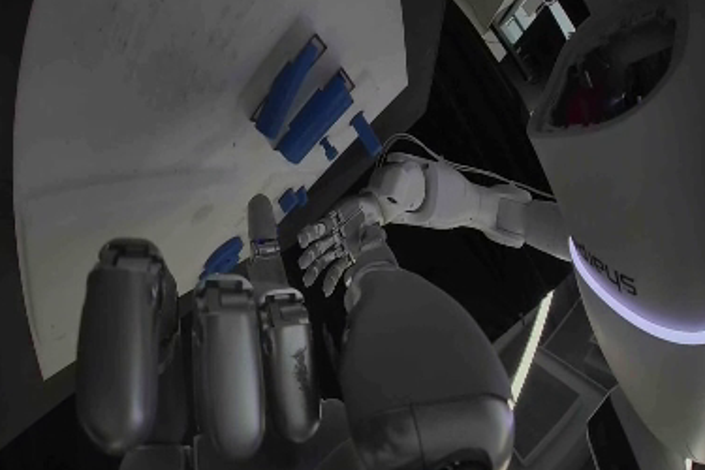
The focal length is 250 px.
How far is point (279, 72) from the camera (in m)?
0.141
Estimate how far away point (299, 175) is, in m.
0.322
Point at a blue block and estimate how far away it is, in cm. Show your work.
Position in the image: (329, 102)
Edges: (283, 156), (349, 81)
Span in the image = sqrt((349 - 283)^2 + (156 - 81)^2) = 100 px
True span: about 6.4 cm
Distance from the camera = focal length * true span / span in the image = 250 * 6.4 / 100 = 16.0 cm
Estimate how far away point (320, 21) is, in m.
0.127
